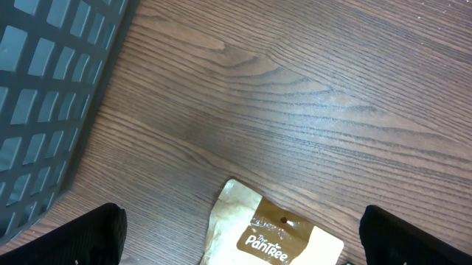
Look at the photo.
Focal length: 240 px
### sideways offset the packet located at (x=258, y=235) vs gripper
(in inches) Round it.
right by 1

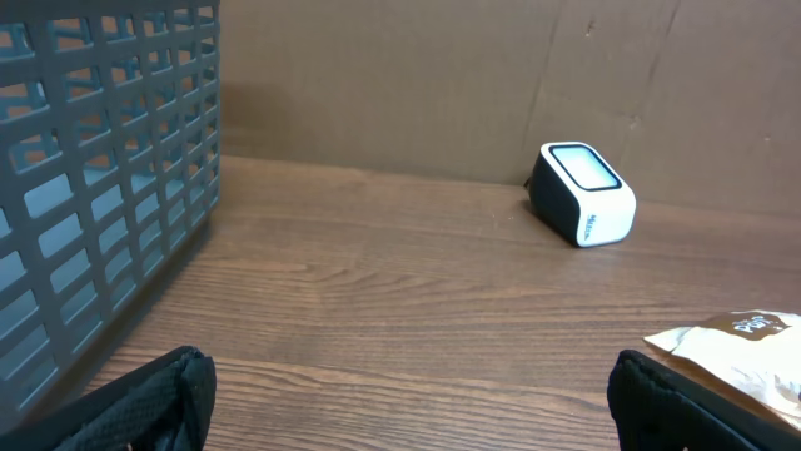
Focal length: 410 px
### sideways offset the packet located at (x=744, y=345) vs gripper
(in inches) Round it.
right by 10

